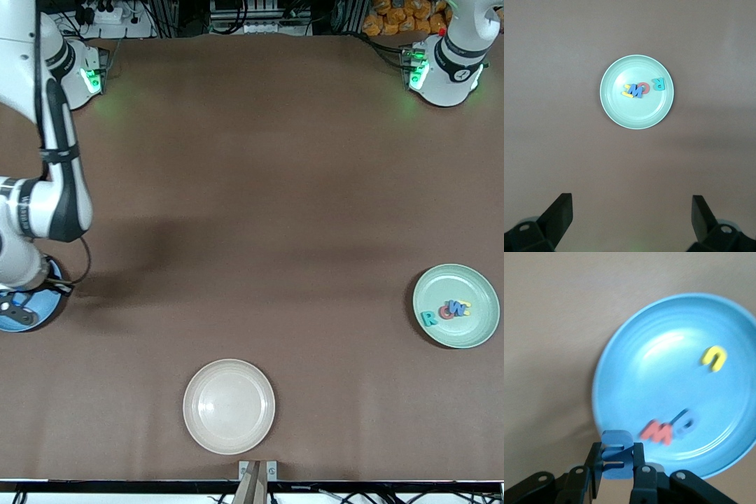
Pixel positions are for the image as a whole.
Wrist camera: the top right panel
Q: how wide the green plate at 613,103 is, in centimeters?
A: It measures about 20.0 centimeters.
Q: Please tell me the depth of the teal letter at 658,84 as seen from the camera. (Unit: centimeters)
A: Roughly 56.0 centimeters from the viewpoint.
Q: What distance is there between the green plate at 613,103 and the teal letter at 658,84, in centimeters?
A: 13.5 centimeters
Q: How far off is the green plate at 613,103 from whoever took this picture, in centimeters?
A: About 56.9 centimeters.
